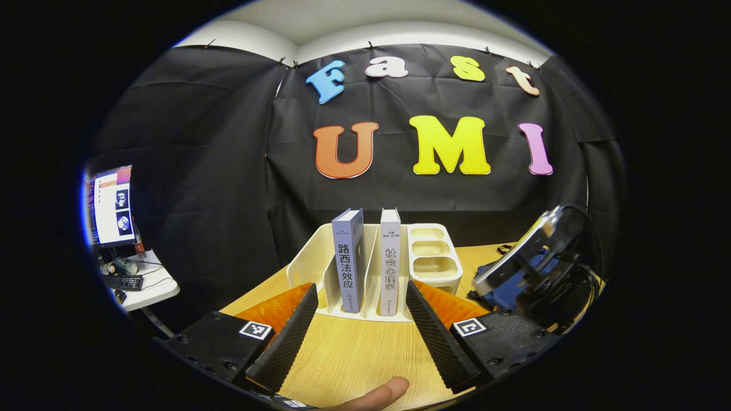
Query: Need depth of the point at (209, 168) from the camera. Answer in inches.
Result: approximately 21.2 inches
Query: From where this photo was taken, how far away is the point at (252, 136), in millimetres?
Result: approximately 698 millimetres
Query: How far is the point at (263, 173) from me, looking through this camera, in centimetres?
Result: approximately 78.2 centimetres
